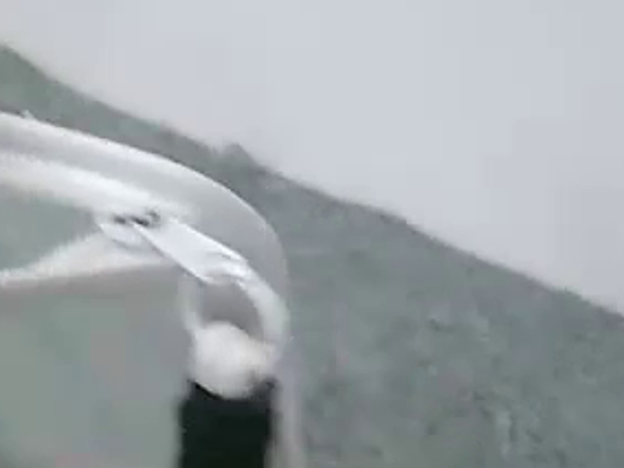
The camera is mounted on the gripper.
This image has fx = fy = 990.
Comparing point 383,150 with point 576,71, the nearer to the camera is point 576,71.
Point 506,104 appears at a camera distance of 524 mm.
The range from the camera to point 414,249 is 561 mm.
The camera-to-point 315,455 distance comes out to 422 mm.
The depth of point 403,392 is 464 mm.
